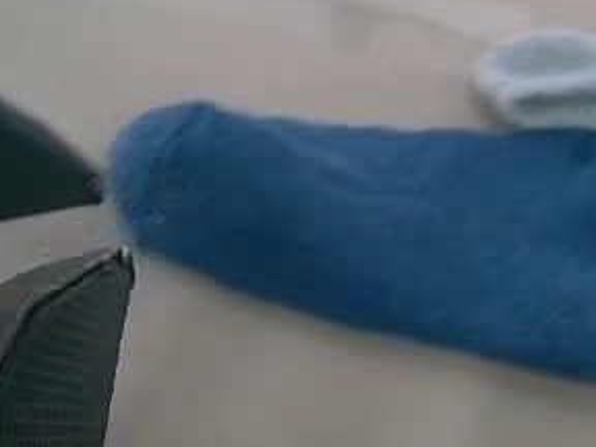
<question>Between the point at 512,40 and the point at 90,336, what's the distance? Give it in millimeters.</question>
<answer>Around 220 mm.</answer>
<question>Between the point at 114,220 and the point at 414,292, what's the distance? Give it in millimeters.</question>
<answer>Around 83 mm.</answer>
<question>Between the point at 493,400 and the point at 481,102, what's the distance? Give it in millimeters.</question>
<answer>Around 116 mm.</answer>
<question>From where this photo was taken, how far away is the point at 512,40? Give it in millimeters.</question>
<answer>Around 273 mm.</answer>
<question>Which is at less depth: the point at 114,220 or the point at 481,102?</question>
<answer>The point at 114,220.</answer>
